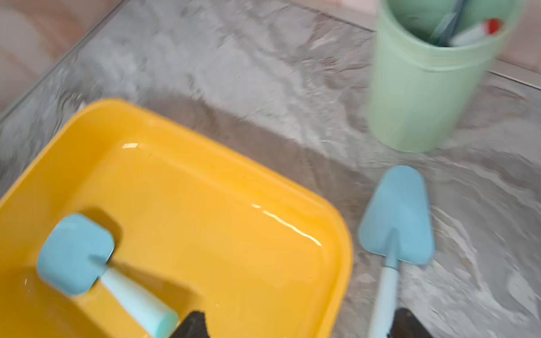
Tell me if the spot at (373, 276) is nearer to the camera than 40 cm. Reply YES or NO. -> YES.
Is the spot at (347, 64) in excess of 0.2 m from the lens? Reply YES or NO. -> YES.
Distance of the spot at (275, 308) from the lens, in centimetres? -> 31
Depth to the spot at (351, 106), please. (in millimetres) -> 384
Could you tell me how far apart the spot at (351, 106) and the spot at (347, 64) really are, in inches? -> 3
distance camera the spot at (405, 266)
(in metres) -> 0.29
